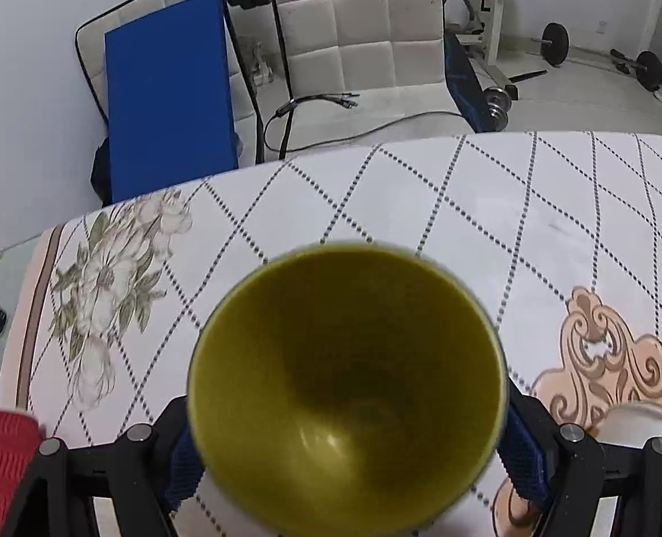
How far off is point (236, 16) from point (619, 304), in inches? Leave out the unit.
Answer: 73.0
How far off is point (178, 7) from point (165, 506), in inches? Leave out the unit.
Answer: 32.7
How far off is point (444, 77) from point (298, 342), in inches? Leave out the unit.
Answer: 35.5
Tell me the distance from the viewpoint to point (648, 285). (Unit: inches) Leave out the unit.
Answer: 6.4
